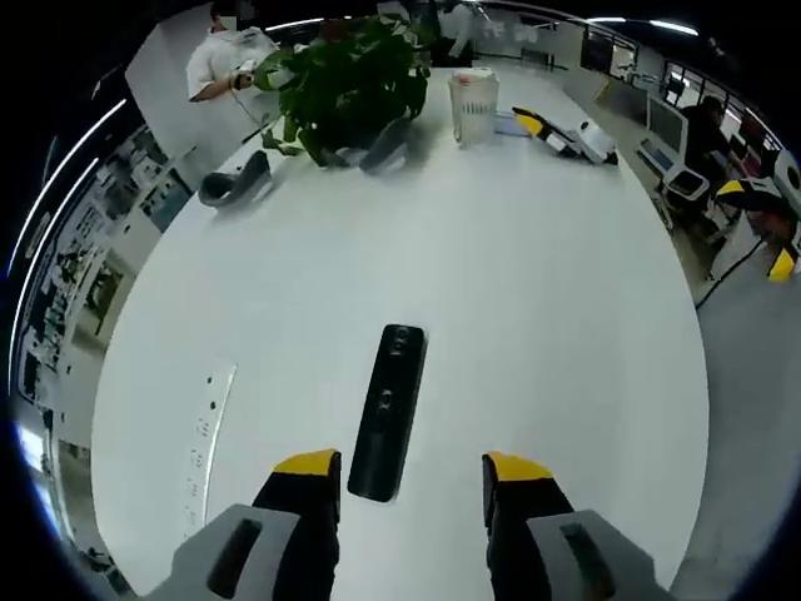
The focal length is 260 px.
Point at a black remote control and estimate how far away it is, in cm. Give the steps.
Position in the image: (387, 411)
Opposite edges: (364, 407), (413, 418)
Span in pixels = sqrt((413 - 364)**2 + (418 - 407)**2) = 50 px
Physical span ~ 4.1 cm
Depth = focal length * physical span / span in pixels = 260 * 4.1 / 50 = 21.3 cm
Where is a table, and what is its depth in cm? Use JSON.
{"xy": [540, 314], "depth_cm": 23.4}
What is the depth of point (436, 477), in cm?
18.3
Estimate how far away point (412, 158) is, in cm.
38.3
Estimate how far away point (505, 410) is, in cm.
20.0
